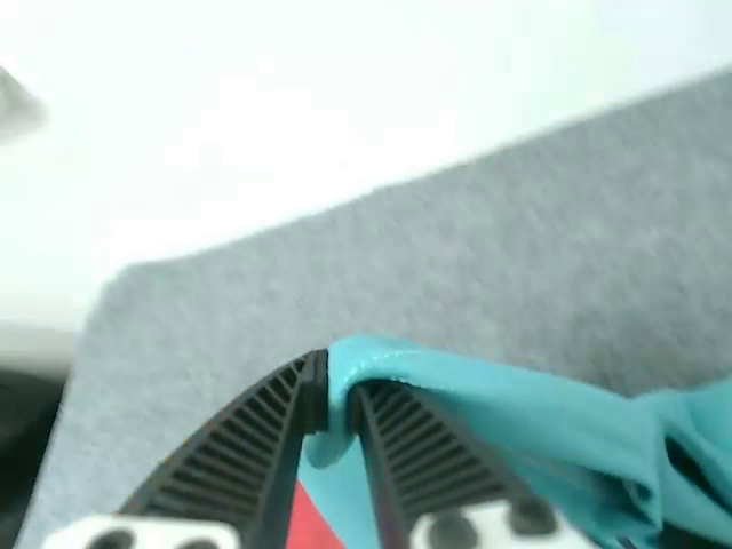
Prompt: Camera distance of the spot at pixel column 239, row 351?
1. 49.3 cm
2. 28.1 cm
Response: 1

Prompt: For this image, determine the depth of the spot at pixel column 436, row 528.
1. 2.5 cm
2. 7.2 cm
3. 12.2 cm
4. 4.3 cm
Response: 2

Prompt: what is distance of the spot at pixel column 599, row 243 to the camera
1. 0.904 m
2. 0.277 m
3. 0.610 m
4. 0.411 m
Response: 4

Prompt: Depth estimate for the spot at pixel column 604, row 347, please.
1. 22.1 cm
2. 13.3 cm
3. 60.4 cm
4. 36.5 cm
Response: 4

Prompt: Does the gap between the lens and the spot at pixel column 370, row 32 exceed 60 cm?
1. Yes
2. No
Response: 2

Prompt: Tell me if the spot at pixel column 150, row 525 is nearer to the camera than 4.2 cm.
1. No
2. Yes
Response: 1

